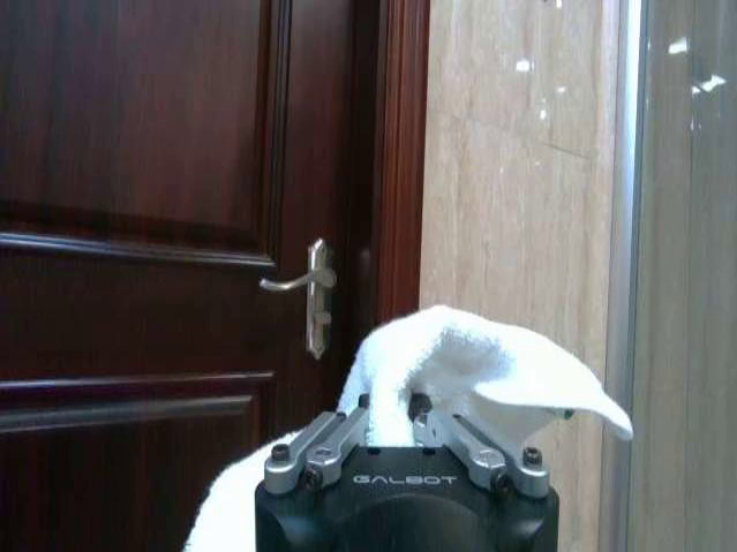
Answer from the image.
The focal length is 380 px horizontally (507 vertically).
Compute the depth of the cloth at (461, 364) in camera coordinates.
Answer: 211 millimetres
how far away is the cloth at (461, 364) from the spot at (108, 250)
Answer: 512 millimetres
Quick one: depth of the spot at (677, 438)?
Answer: 692 millimetres
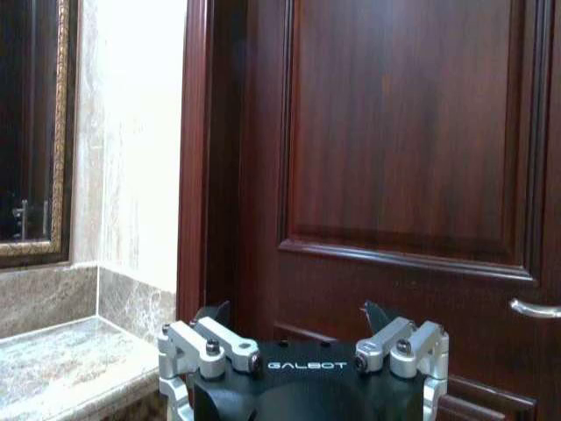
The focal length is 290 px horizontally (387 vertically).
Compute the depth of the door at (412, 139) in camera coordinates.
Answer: 486 millimetres
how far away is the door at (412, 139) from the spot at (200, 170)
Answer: 413 millimetres
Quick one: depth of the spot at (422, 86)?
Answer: 480 millimetres
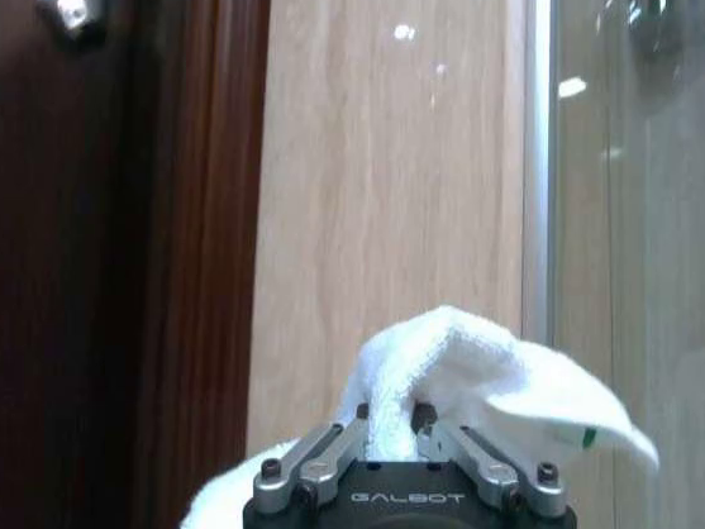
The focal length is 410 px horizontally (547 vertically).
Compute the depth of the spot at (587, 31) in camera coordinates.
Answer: 666 millimetres
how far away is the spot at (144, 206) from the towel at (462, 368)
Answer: 256 millimetres
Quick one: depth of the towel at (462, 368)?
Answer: 213 millimetres
